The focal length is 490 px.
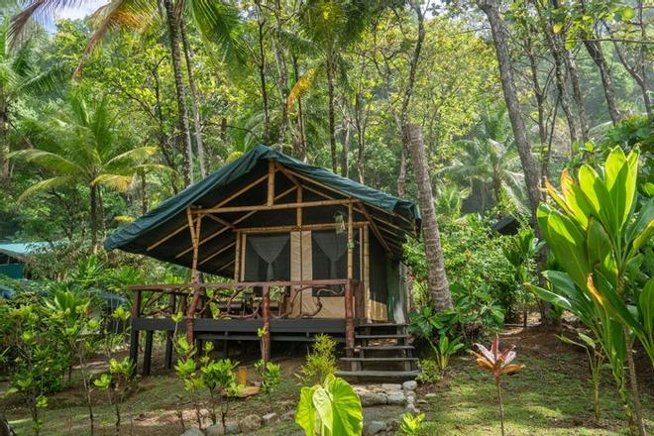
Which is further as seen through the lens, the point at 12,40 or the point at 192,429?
the point at 12,40

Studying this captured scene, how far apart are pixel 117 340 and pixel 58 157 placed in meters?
7.63

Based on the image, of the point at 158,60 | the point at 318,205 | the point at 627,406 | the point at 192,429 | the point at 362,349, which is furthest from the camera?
the point at 158,60

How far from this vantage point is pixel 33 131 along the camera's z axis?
16859 mm

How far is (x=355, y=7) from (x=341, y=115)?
4621mm

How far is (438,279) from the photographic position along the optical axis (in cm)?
696

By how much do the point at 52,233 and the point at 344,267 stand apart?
1795 centimetres

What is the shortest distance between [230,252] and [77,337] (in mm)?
6562

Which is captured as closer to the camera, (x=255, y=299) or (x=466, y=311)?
(x=466, y=311)

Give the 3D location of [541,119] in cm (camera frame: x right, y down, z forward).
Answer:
(467, -215, 1077)

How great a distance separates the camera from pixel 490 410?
15.0 ft

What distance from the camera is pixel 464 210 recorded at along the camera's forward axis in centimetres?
3362

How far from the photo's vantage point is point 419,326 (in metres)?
6.81

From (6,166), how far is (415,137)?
16863mm

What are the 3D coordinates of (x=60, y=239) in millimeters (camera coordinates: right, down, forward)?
(-11533, 923, 21422)

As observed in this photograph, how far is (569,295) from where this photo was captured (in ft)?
10.7

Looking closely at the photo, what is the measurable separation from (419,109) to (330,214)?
9.40 metres

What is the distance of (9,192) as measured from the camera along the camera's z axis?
18.1 m

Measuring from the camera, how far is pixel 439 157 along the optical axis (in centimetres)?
2134

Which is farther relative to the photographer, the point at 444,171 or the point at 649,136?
the point at 444,171

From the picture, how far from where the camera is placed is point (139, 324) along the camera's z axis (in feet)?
26.9

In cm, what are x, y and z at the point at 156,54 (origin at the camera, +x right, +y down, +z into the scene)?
(-497, -477, 1438)

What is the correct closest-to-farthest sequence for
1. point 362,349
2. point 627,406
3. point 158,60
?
point 627,406 < point 362,349 < point 158,60
